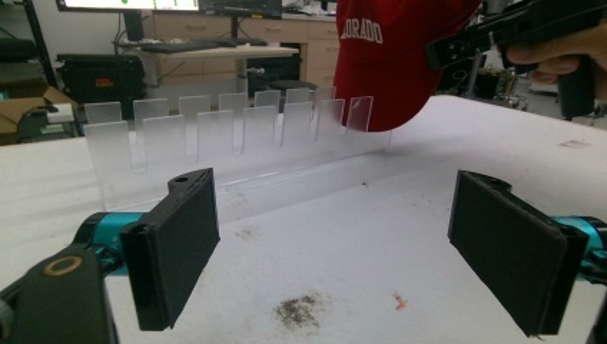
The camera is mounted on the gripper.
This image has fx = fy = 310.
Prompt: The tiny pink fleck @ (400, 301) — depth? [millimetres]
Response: about 169mm

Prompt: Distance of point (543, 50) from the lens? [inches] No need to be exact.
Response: about 10in

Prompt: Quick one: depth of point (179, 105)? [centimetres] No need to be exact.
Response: about 27cm

